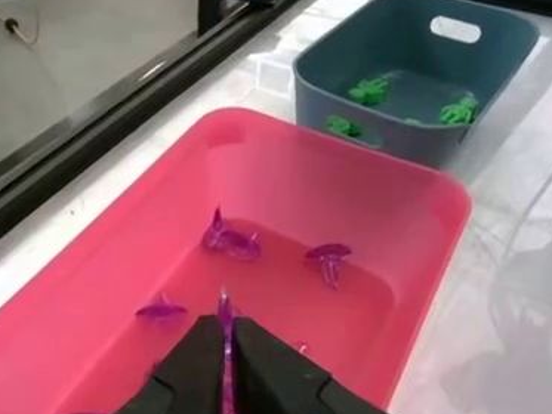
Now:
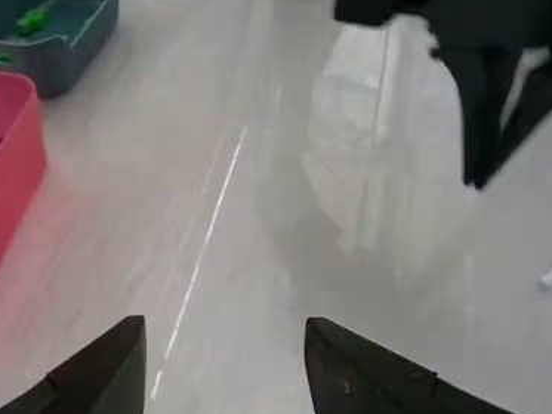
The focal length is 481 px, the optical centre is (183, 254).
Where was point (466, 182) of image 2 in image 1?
out of view
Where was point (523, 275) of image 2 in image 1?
out of view
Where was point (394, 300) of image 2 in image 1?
out of view
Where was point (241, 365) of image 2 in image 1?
out of view
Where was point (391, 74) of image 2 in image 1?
out of view
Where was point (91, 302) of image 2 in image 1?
out of view
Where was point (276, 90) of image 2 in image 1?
out of view
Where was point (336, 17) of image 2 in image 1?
out of view
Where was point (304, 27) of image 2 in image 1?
out of view
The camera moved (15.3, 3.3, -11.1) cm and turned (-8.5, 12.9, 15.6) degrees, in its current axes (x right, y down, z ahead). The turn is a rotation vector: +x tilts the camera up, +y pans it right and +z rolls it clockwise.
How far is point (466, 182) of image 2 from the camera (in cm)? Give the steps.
In image 1: out of view, so can't triangulate
Depth ≈ 26.2 cm
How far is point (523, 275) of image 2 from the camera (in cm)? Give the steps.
In image 1: out of view, so can't triangulate
Depth ≈ 30.4 cm
